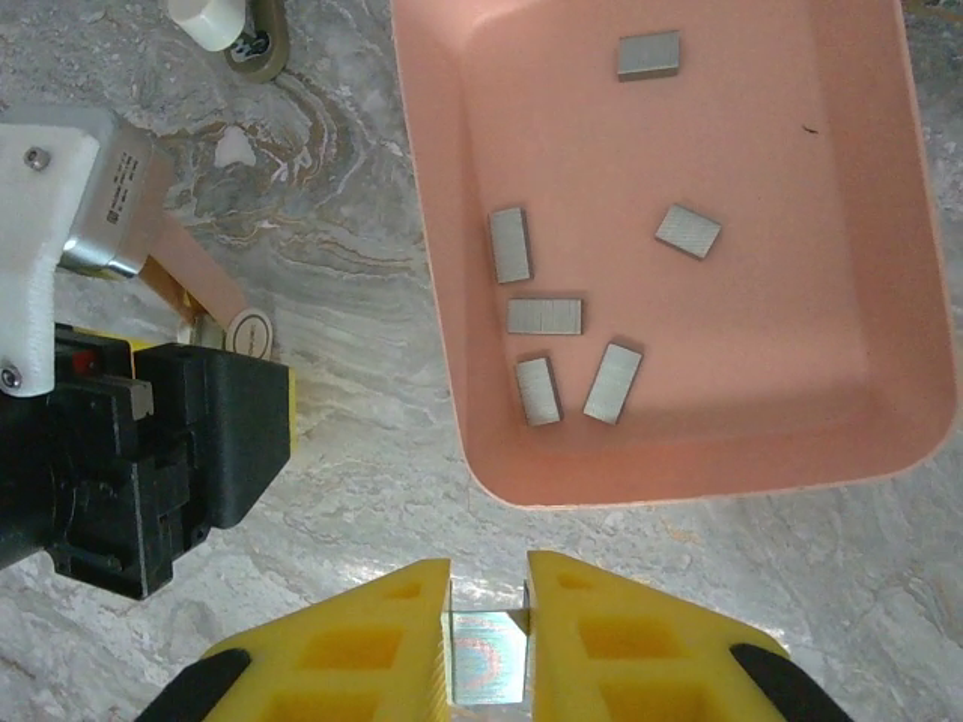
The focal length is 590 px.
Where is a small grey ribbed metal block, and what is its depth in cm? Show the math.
Location: (539, 316)
Edge pixels: (507, 317), (581, 317)
Apparent span = 581 - 507 = 74 px
Physical span: about 2.7 cm
Depth = focal length * physical span / apparent span = 590 * 2.7 / 74 = 21.5 cm
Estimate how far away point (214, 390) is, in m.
0.175
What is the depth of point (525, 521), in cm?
21.9
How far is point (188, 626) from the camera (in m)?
0.270
